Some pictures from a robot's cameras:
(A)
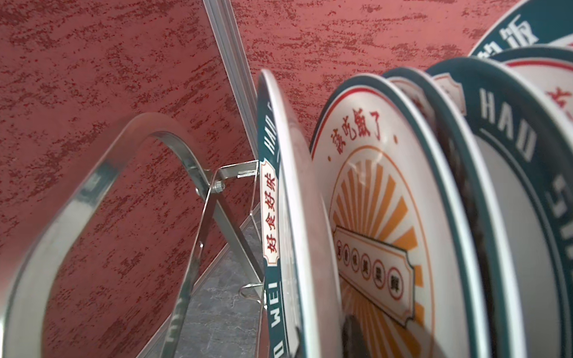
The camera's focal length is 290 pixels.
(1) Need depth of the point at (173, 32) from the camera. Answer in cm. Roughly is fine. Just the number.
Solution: 49
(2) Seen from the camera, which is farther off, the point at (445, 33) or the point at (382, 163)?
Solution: point at (445, 33)
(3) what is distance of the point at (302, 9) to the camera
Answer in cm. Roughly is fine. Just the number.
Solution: 46
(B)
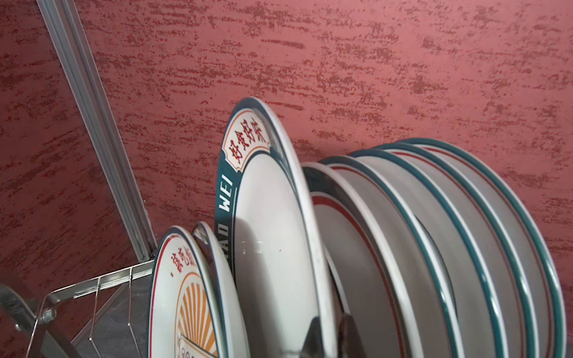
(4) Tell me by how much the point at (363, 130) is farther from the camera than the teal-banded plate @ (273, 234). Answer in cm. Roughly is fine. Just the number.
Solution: 27
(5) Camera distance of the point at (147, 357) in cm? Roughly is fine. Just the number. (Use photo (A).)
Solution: 51
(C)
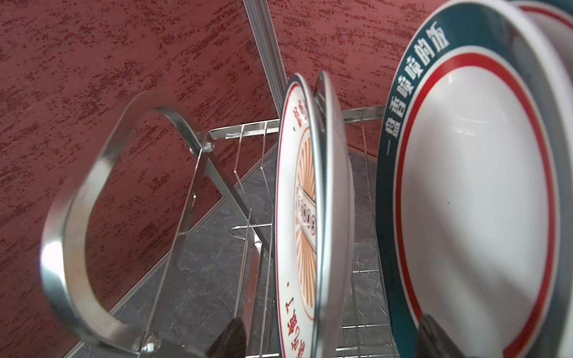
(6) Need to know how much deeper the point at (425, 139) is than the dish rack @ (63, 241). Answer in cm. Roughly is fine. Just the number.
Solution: 4
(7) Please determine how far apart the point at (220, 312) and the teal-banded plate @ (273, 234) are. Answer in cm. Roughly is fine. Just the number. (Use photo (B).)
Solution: 5
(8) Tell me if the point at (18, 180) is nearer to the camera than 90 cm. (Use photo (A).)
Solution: yep
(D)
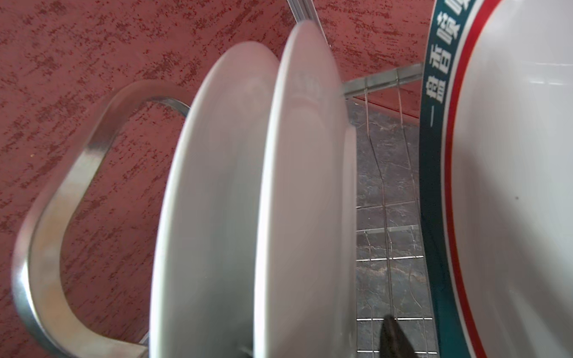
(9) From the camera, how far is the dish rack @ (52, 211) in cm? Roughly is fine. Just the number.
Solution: 15
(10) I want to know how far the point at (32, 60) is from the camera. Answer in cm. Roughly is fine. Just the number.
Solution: 40
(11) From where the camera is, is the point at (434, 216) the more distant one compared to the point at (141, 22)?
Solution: nope
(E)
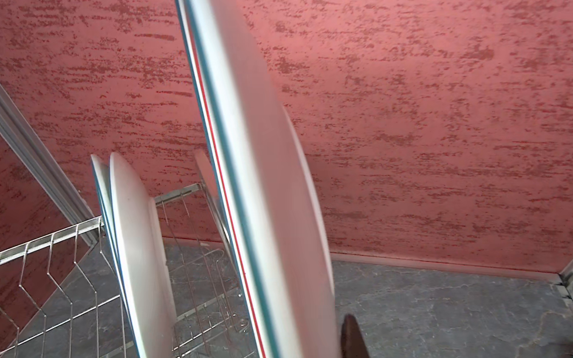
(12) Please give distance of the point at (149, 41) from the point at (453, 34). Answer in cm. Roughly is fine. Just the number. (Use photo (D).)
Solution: 45
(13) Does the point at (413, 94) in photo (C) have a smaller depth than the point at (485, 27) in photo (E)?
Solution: yep
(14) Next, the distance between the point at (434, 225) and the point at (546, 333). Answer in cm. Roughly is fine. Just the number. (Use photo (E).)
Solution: 28
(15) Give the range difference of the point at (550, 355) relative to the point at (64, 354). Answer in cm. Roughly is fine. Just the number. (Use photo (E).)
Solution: -14
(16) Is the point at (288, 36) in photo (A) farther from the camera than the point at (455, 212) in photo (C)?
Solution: yep
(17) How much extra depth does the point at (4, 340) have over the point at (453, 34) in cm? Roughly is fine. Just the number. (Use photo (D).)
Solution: 37
